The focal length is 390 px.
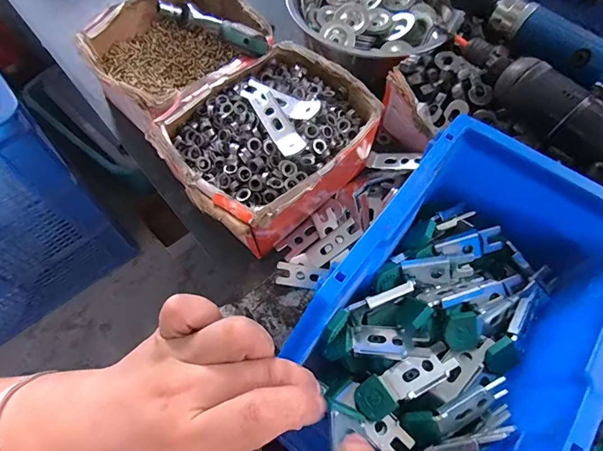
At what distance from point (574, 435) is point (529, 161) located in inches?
6.72

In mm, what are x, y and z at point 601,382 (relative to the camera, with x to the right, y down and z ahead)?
(154, 81, 200)

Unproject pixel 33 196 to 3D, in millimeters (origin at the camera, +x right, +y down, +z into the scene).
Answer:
(-452, -49, 649)

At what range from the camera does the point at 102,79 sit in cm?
34.4

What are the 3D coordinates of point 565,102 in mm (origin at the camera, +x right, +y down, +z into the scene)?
(194, -90, 285)

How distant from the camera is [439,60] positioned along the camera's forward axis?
1.209 ft

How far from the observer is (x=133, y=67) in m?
0.401

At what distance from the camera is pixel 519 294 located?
11.37 inches

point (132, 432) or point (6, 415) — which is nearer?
point (132, 432)

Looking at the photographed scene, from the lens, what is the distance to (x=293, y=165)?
313 mm

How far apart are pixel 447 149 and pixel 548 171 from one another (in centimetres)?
7.1

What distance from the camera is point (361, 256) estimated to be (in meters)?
0.230

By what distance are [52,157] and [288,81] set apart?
18.75 inches

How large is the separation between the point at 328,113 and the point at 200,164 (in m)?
0.120

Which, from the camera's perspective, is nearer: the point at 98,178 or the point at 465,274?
the point at 465,274

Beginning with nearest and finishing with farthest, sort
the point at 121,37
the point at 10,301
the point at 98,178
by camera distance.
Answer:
the point at 121,37 < the point at 10,301 < the point at 98,178

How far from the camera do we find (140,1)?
40.3 centimetres

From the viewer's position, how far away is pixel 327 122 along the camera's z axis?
0.338 meters

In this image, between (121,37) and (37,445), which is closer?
(37,445)

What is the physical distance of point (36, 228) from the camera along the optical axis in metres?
0.709

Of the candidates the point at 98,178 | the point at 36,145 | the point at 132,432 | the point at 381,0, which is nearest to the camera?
the point at 132,432

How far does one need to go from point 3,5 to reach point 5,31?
13.7 cm

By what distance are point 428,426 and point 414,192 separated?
0.496 feet
